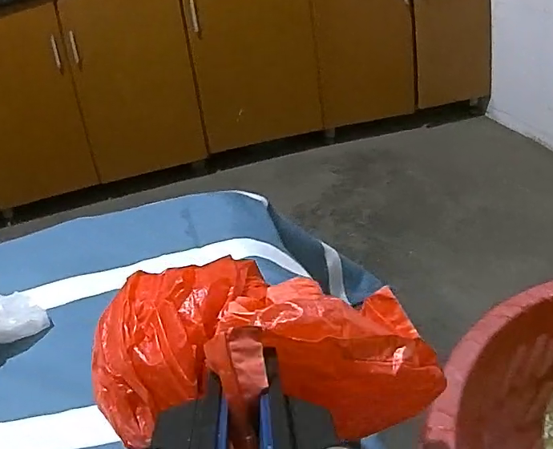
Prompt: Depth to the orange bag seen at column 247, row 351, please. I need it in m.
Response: 0.10 metres

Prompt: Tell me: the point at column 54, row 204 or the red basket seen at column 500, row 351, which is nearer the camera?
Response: The red basket seen at column 500, row 351

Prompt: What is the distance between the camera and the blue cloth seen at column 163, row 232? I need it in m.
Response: 0.40 metres

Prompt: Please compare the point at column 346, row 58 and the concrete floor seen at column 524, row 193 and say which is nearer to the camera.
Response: The concrete floor seen at column 524, row 193

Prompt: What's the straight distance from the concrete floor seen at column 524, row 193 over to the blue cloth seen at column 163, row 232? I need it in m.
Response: 1.29 metres

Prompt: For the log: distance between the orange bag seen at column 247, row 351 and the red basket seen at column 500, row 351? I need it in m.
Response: 0.22 metres

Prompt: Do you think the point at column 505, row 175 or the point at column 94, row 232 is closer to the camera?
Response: The point at column 94, row 232

